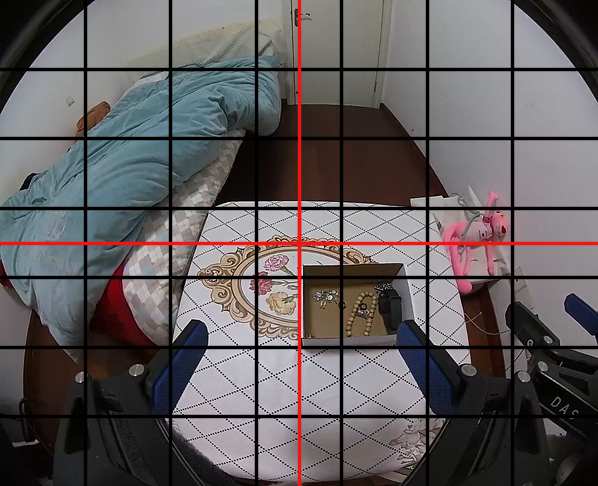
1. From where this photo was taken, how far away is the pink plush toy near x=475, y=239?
71.0 centimetres
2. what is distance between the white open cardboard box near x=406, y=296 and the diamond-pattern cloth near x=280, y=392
25.4 centimetres
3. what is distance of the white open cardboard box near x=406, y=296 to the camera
34.1 centimetres
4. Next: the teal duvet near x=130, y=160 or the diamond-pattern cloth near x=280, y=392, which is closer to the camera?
the diamond-pattern cloth
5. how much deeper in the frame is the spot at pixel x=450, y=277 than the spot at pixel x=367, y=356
7.4 centimetres
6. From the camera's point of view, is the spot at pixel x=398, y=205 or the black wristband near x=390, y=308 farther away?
the spot at pixel x=398, y=205
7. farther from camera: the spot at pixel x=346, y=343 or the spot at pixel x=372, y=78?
the spot at pixel x=372, y=78
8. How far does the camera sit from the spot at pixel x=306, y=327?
37.2 centimetres
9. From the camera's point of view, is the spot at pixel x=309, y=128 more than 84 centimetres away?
yes
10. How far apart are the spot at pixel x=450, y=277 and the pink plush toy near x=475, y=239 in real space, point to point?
47.9 centimetres
